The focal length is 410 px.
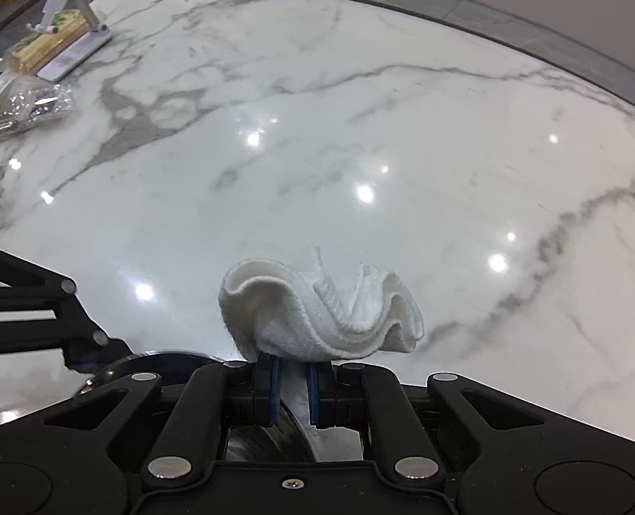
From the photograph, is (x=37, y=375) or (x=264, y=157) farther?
(x=264, y=157)

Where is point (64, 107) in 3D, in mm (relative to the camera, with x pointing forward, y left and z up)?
(366, 266, 158)

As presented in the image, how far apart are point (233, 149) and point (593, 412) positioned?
0.316m

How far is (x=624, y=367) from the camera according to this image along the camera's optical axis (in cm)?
20.6

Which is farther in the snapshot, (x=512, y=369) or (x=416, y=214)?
(x=416, y=214)

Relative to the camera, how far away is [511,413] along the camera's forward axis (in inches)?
3.02

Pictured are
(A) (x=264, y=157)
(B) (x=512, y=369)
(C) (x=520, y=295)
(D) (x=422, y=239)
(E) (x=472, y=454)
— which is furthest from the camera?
(A) (x=264, y=157)

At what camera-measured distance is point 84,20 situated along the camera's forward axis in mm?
466

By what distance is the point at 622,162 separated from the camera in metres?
0.280

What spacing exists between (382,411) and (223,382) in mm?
36

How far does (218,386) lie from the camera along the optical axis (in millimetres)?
87

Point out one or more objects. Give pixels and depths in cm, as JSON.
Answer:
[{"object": "folded white cloth", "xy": [325, 313], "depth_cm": 10.6}, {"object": "wooden pack", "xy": [44, 44], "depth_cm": 43.4}, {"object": "crinkled plastic bag", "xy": [27, 111], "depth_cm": 36.5}, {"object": "white stand", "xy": [73, 56], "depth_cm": 44.0}]

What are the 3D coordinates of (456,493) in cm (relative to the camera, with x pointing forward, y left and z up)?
(5.2, -2.1, -3.4)

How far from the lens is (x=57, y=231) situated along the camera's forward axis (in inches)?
11.98

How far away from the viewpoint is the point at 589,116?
1.009 ft

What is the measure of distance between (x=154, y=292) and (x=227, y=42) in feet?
0.963

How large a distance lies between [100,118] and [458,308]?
373 millimetres

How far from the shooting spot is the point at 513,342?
8.91 inches
